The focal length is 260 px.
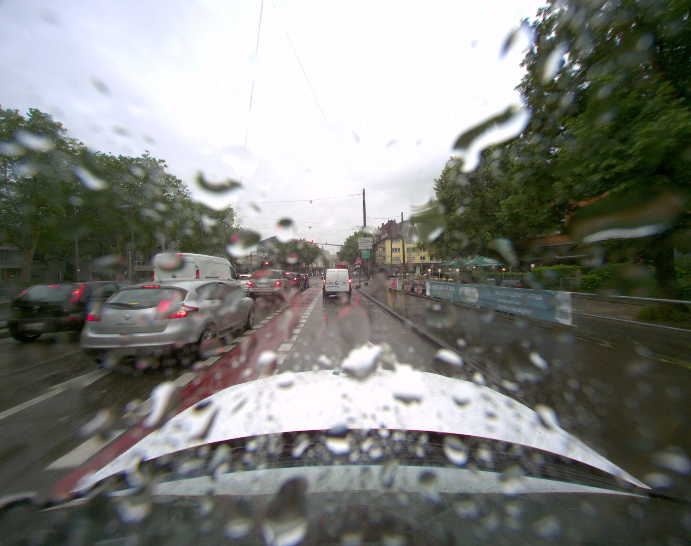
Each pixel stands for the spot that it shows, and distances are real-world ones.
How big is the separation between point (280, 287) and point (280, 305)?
3.13 feet

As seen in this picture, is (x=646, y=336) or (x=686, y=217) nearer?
(x=686, y=217)

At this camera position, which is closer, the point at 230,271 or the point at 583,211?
the point at 583,211

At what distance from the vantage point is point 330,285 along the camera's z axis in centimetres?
1493

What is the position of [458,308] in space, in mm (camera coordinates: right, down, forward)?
(4153, 1393, 9879)

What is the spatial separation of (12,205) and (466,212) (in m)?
48.5

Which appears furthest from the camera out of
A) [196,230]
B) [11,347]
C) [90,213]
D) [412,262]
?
[412,262]

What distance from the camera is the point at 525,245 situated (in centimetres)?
3446

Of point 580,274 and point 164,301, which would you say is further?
point 580,274

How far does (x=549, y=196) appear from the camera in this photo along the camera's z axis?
407 inches

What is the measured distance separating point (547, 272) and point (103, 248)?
2442 inches

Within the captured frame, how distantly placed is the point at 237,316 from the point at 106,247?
52.3 meters

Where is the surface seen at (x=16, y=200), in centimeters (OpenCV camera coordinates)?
(-3354, -698, 2594)

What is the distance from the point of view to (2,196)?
25.5m

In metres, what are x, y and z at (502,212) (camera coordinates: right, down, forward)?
(6.75, -2.56, 11.43)

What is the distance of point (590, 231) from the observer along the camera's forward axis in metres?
26.0

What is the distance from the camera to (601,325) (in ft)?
32.7

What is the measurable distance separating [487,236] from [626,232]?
792 inches

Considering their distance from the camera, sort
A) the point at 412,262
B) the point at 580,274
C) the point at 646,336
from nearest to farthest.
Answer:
the point at 646,336, the point at 580,274, the point at 412,262

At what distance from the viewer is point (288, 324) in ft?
24.9

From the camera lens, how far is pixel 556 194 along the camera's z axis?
914 cm

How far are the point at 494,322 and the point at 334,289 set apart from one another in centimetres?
940

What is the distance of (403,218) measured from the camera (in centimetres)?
3137
